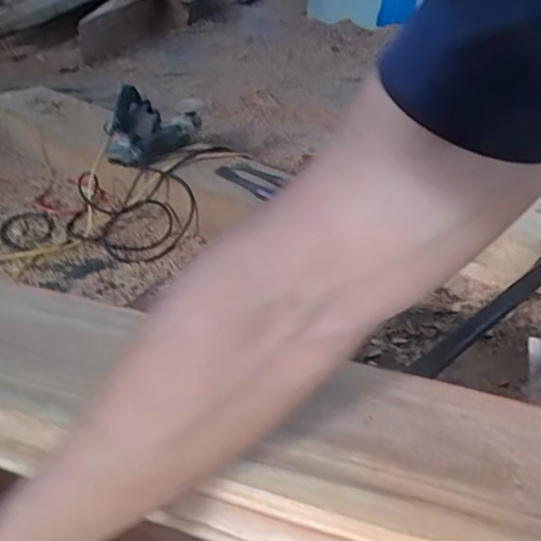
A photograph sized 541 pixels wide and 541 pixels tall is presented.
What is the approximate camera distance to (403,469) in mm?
469

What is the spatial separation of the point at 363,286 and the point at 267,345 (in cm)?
5.5

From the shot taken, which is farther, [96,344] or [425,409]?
[96,344]

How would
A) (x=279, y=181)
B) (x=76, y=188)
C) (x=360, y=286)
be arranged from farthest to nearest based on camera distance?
(x=76, y=188) → (x=279, y=181) → (x=360, y=286)

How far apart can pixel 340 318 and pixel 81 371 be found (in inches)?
15.22

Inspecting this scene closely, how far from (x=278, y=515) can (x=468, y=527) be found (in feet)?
0.501

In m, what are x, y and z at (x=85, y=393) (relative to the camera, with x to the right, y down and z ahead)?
(-0.177, 0.118, 0.528)

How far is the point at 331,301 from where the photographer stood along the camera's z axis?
0.238 metres

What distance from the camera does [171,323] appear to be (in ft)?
0.823

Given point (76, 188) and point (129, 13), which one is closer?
point (76, 188)

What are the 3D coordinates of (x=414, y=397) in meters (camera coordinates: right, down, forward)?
(0.140, 0.123, 0.534)

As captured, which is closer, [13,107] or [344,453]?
[344,453]

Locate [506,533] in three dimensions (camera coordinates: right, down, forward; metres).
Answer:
(0.182, 0.203, 0.425)

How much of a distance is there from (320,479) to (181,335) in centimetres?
27.0

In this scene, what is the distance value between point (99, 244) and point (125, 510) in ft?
4.030

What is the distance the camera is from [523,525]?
431 millimetres

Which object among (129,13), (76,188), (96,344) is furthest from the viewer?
(129,13)

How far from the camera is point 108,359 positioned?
1.862ft

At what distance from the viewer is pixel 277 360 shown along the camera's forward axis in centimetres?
25.8

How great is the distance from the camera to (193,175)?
4.980 feet

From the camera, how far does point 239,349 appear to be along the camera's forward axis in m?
0.252

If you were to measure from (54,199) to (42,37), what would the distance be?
93.5cm

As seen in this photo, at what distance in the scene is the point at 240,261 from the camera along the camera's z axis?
24.7cm
